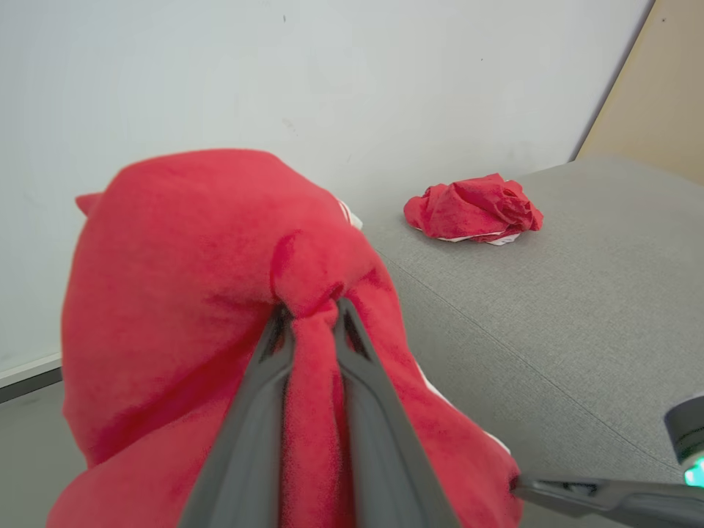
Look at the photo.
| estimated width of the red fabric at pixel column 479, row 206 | 8.9 centimeters |
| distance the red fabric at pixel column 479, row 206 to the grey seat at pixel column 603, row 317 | 21.0 centimeters |
